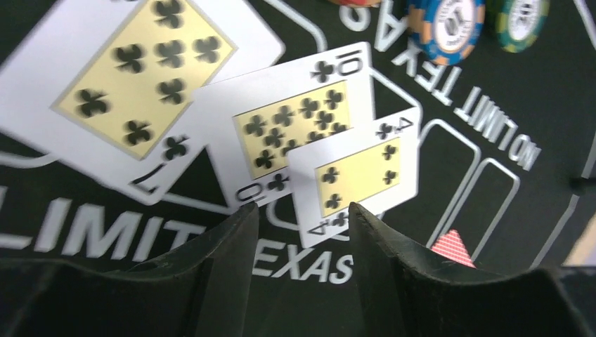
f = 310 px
Give me the difference in range between the green chip at (x=523, y=21) and the blue-and-orange chip at (x=446, y=24), the first being farther. [cm] Answer in a sentence.
Compared with the blue-and-orange chip at (x=446, y=24), the green chip at (x=523, y=21) is farther from the lens by 2.6 cm.
Give me the difference in range between the ten at (x=295, y=119) and point (x=123, y=73), the first being farther. [cm] Answer in a sentence.
Compared with point (x=123, y=73), the ten at (x=295, y=119) is farther from the lens by 3.8 cm.
Give me the difference in range between point (x=273, y=200) and point (x=212, y=78), the first being farther. [cm] Answer in a sentence.
Compared with point (x=212, y=78), point (x=273, y=200) is farther from the lens by 3.5 cm.
Give me the difference in range between point (x=320, y=252) and point (x=255, y=58), the first being farther. [cm] Answer in a sentence.
Compared with point (x=255, y=58), point (x=320, y=252) is farther from the lens by 5.9 cm.
How far does the camera sit from the seven at (x=133, y=84)? [cm] Answer in a sentence.
The distance between the lens and the seven at (x=133, y=84) is 10.9 cm.
Please tell me the depth of point (x=379, y=288) as seen from the camera. [cm] Answer in a sentence.
From the lens, point (x=379, y=288) is about 9.3 cm away.
